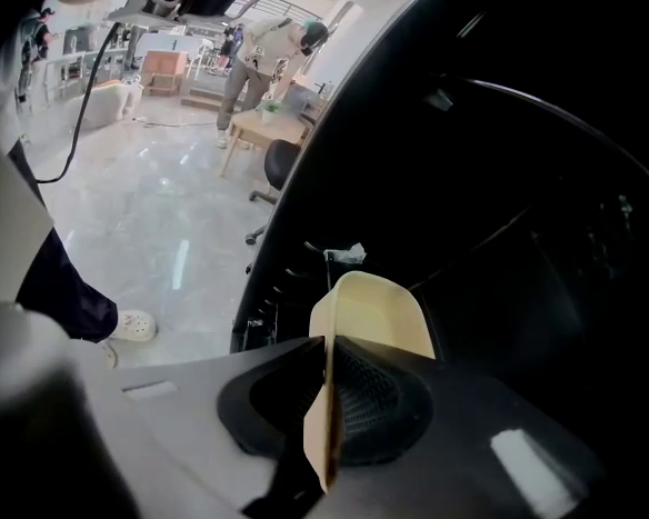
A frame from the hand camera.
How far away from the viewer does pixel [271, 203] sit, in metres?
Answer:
1.110 m
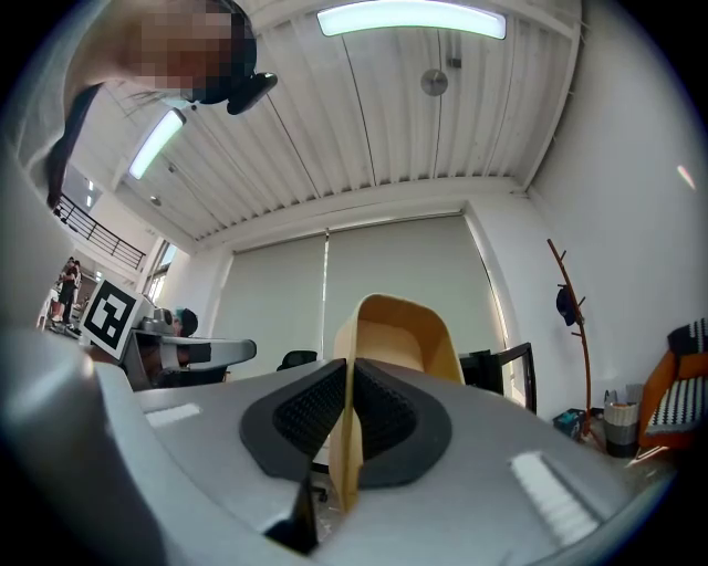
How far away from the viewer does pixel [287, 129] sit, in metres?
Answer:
1.202 m
